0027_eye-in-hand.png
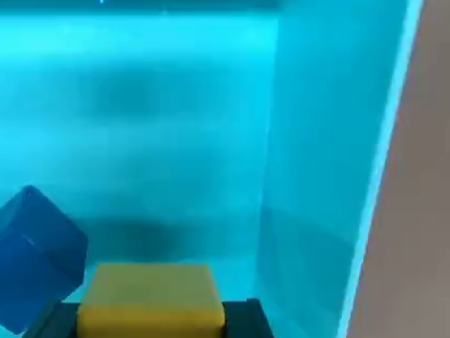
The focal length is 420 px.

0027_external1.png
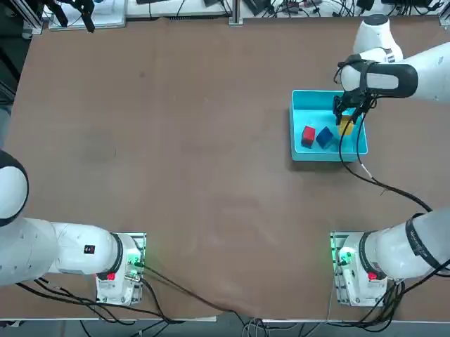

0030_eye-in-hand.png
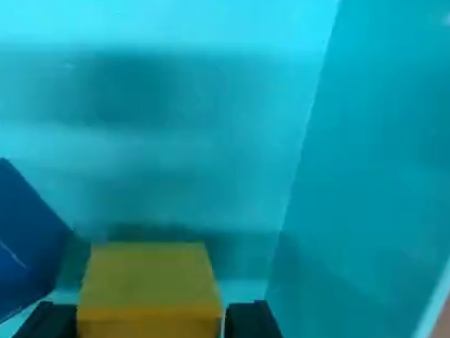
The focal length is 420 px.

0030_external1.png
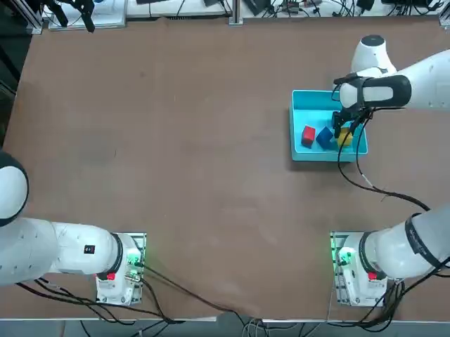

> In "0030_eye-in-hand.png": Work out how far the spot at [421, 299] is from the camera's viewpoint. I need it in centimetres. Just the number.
13.0
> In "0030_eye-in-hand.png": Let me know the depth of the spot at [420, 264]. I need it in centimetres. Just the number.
13.2
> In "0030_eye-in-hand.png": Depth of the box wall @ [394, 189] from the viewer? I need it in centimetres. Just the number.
14.6
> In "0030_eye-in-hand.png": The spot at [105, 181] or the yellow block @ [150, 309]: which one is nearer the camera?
yellow block @ [150, 309]
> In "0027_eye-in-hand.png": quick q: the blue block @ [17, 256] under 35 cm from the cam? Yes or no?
yes
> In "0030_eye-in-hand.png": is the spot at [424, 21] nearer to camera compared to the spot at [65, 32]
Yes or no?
yes
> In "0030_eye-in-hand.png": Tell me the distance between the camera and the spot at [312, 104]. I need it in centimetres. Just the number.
20.2
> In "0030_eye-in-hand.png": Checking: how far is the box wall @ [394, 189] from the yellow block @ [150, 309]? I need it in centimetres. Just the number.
9.0
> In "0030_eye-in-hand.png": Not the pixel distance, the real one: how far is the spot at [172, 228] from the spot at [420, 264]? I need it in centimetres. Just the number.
11.8
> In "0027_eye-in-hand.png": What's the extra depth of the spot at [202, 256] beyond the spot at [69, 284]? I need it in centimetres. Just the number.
7.1
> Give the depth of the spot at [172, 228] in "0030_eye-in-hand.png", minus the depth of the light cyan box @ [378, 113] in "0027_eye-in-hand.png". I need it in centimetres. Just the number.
5.5
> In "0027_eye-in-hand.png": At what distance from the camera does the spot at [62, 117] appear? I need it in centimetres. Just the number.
22.2
